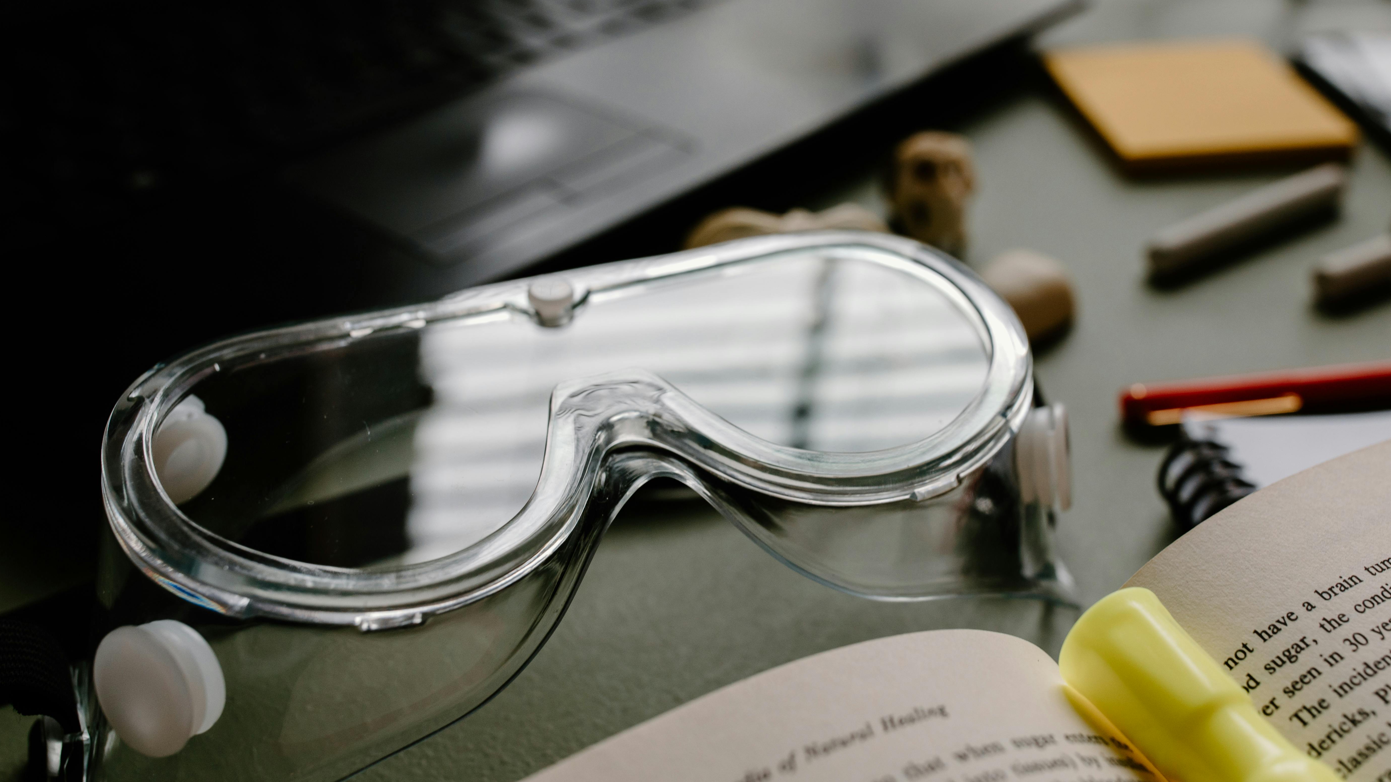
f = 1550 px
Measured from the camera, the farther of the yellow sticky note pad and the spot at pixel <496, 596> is the yellow sticky note pad.
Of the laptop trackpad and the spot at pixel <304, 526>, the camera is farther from the laptop trackpad.
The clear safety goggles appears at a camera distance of 25.7 cm.
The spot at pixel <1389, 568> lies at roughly 24.7 cm from the camera.
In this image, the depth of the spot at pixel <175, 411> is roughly 26.0 cm.
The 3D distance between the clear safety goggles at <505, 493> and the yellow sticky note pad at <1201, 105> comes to 24.6 cm.
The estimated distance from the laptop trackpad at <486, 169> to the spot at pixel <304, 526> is 13.3 cm.
